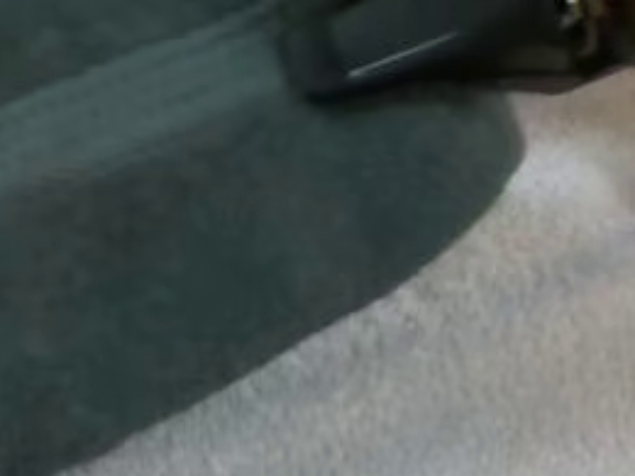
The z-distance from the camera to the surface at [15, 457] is 33.1 cm.
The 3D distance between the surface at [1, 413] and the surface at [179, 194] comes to 8.3 cm.
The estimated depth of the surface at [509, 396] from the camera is 43.7 cm.
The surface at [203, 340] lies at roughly 37.7 cm from the camera.
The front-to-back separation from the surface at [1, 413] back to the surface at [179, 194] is 5.5 cm.
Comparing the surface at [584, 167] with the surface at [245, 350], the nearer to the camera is the surface at [245, 350].
